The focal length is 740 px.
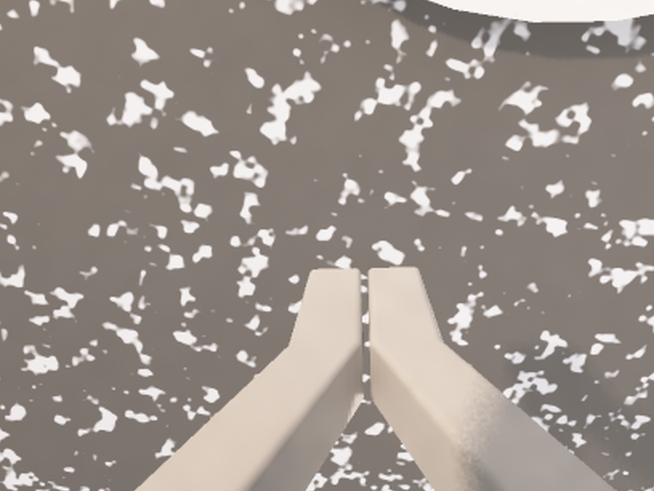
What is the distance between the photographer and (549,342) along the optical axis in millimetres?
236

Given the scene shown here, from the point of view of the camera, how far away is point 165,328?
241mm

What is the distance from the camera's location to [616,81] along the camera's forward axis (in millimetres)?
187

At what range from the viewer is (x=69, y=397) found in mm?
260

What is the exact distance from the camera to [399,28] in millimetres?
183

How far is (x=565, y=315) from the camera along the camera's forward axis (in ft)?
0.754

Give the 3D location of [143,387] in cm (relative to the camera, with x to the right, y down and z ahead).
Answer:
(-6.2, 4.8, 25.6)

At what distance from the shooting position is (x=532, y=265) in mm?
220

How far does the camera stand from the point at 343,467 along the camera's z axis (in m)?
0.273

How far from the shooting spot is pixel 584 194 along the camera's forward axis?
0.206 m
